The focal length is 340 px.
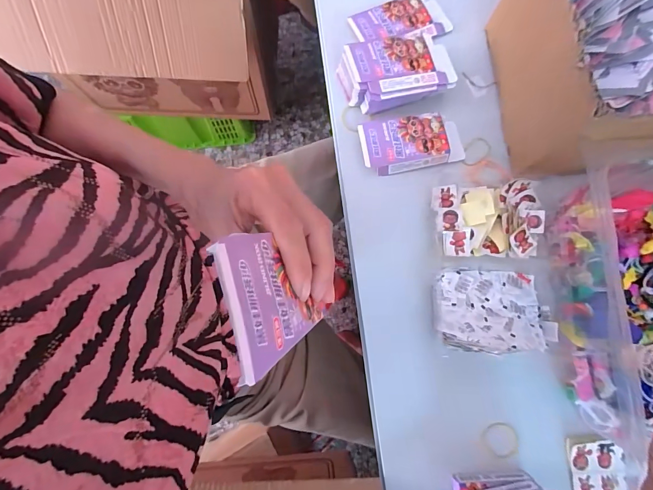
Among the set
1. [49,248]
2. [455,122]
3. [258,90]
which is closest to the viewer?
[49,248]

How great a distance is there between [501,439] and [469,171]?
0.36 metres

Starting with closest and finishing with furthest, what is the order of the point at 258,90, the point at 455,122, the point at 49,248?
the point at 49,248 → the point at 455,122 → the point at 258,90

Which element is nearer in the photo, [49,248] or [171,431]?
[49,248]

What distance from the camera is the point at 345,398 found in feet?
1.71

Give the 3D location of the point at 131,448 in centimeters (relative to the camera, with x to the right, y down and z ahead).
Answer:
(-12.5, 13.1, 21.8)

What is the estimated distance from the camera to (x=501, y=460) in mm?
424

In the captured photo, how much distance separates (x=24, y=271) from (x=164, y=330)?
10.1 centimetres

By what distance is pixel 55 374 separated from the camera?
20.5 centimetres

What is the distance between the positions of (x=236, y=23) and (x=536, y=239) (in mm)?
609

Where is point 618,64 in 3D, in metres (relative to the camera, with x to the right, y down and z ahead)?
(0.364, -0.226, 0.423)

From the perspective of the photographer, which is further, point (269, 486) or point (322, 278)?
point (269, 486)

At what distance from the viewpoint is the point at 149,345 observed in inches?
9.93

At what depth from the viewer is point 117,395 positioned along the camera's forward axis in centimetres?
22.2

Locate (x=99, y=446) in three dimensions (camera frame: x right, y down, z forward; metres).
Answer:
(-0.138, 0.123, 0.206)

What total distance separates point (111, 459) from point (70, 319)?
90 mm

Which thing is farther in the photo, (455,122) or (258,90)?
(258,90)

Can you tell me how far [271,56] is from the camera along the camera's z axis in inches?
50.67

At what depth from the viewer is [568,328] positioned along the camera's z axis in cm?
42.9

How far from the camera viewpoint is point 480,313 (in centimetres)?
43.0

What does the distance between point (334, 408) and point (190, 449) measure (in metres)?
0.32

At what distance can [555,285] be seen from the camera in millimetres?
453

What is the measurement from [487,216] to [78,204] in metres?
0.44
